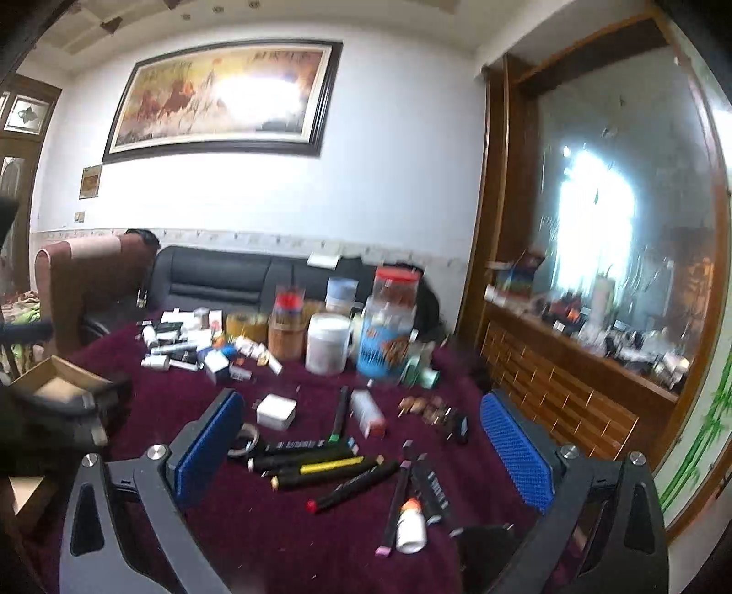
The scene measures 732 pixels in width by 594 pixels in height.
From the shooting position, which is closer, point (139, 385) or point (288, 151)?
point (139, 385)

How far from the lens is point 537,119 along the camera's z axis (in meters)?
1.245

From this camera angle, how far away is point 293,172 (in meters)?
1.670

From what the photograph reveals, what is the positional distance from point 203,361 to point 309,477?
1.025ft

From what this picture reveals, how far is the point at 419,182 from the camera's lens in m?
1.791

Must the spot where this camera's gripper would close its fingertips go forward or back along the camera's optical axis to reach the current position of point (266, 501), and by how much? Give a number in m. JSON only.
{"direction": "forward", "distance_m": 0.114}

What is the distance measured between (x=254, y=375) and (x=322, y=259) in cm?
126.9

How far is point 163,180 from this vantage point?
151.7 centimetres

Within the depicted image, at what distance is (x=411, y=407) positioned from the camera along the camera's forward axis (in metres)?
0.475

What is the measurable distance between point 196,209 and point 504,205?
1978 mm

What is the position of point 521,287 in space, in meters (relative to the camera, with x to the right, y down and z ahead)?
(0.778, -0.098, 1.230)

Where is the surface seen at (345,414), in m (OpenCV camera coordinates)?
(-0.030, 0.175, 0.438)

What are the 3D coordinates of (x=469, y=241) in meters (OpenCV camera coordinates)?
(0.774, -0.489, 1.930)

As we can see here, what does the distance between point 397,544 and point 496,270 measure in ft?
4.408

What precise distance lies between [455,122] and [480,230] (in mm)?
908

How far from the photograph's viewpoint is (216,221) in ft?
5.483

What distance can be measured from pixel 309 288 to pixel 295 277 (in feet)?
0.340

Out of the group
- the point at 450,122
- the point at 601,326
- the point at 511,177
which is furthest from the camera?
the point at 450,122

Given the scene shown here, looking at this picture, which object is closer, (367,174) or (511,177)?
(511,177)

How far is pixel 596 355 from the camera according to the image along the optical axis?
2.151 ft

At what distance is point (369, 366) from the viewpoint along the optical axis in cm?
54.9

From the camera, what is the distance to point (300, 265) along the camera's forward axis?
1.633 m

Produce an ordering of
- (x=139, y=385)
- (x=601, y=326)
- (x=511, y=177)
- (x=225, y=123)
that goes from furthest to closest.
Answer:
(x=225, y=123), (x=511, y=177), (x=601, y=326), (x=139, y=385)

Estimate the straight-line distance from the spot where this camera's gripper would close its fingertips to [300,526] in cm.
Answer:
22.1

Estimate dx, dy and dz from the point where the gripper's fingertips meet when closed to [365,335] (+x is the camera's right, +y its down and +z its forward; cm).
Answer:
(0.2, 1.8, 41.9)

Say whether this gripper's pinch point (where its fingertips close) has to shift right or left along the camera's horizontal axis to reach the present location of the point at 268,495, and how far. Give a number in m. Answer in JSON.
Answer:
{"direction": "left", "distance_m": 0.108}
